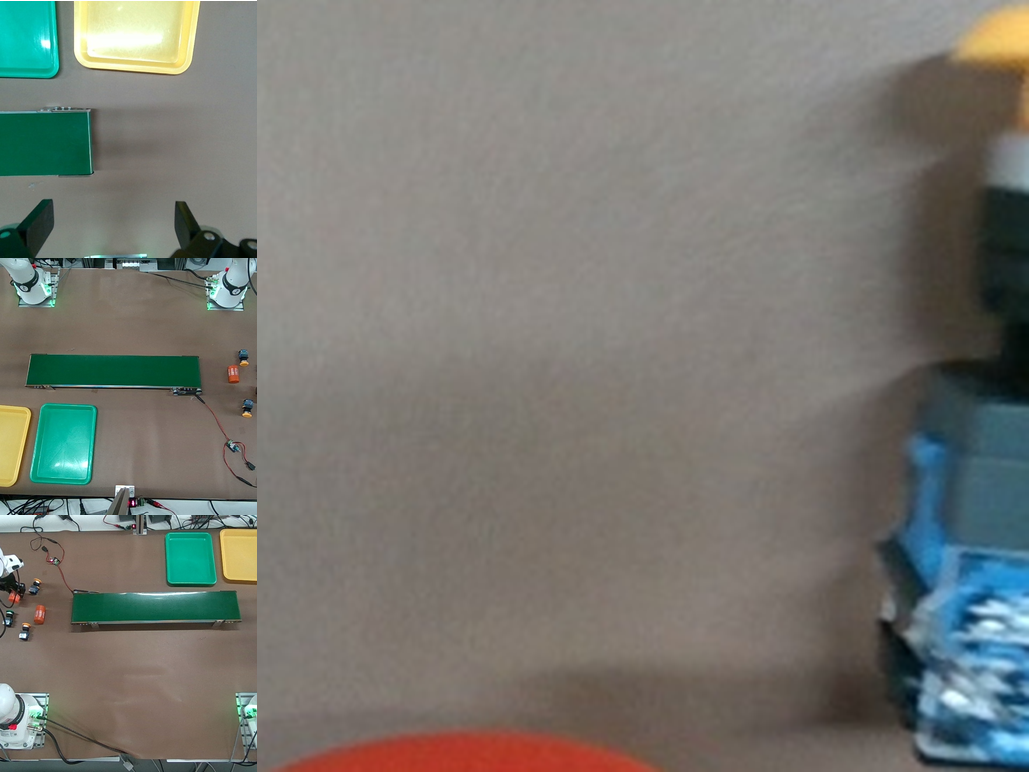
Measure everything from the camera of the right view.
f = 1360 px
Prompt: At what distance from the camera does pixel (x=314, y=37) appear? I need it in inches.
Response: I'd estimate 6.3 inches.

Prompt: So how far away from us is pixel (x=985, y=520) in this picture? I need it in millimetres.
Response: Approximately 140 millimetres.

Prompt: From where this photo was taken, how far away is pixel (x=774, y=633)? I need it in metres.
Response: Somewhere near 0.168 metres.

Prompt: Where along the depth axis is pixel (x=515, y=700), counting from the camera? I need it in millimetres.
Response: The depth is 169 millimetres.

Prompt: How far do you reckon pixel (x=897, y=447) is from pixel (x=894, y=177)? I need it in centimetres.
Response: Estimated: 3.2 centimetres.

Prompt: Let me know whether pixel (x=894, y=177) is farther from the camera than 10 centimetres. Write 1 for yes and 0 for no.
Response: 1

